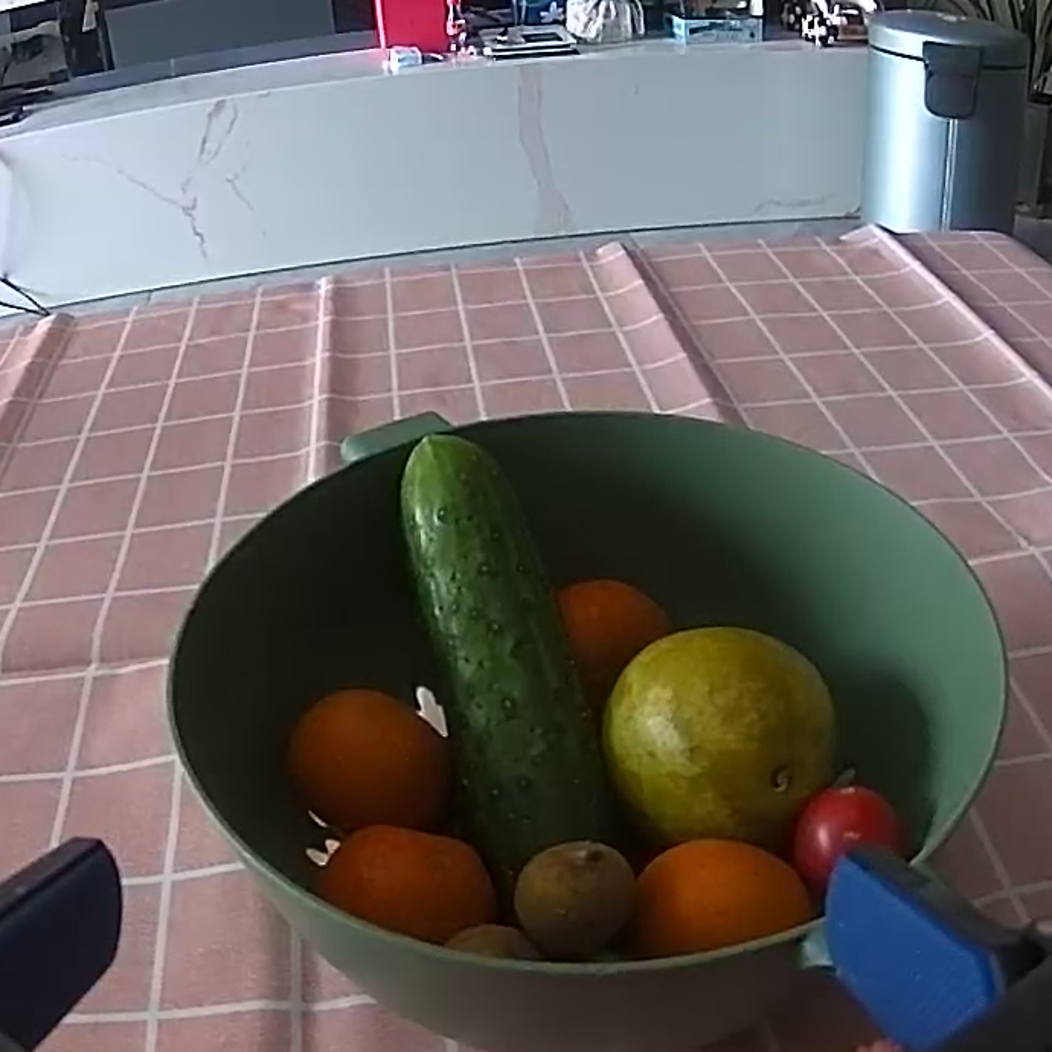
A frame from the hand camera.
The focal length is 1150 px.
Right or left: which way would the yellow-green pear need to move to be horizontally centred in the frame?
Answer: Left.
Which way along the image's horizontal axis does the white TV console need to go to meet the green bowl at pixel (939,593)? Reply with left or right.
Answer: Right.
Taking the long cucumber as the fixed target, in which direction, right or left, must the metal bin at pixel (947,121) travel within the frame?
Answer: Left.
To put the metal bin at pixel (947,121) where the brown kiwi is, should it go right or left in the photo?
Answer: Left.
